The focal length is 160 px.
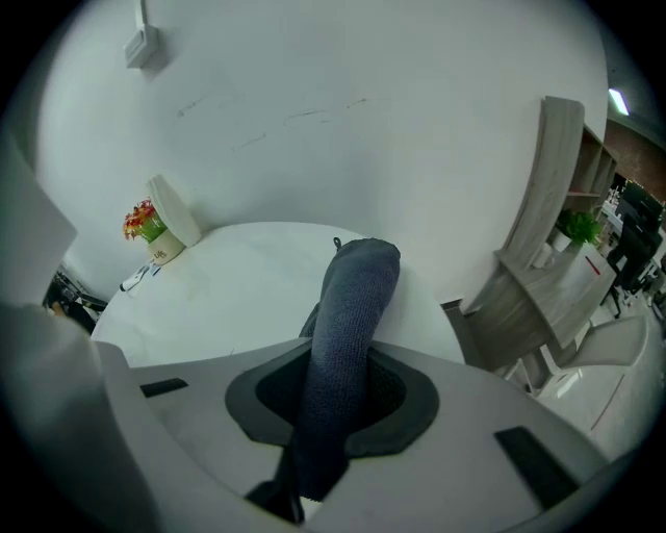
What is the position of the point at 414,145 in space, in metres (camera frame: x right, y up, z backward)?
(0.172, 0.256, -0.275)

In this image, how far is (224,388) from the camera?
0.134 feet

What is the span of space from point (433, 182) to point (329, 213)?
0.275 m

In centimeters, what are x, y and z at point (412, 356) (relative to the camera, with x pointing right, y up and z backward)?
(4.0, -4.9, -7.1)

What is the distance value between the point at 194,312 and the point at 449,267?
2.443 ft

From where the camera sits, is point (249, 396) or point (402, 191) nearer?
point (249, 396)

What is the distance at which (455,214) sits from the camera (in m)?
0.387

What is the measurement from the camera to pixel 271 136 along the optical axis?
0.857 ft

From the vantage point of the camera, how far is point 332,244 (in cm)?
22.5

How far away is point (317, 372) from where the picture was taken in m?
0.075

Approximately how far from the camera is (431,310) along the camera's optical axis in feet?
0.420

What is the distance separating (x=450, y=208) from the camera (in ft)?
1.231

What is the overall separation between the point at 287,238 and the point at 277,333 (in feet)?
0.543

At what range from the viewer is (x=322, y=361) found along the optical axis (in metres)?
0.076

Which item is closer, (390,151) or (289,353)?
(289,353)

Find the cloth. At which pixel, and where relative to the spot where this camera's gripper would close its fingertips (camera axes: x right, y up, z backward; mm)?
(349,311), offset (15, 25, 18)

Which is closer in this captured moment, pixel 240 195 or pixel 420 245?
pixel 240 195

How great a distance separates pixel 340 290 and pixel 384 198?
1.112ft
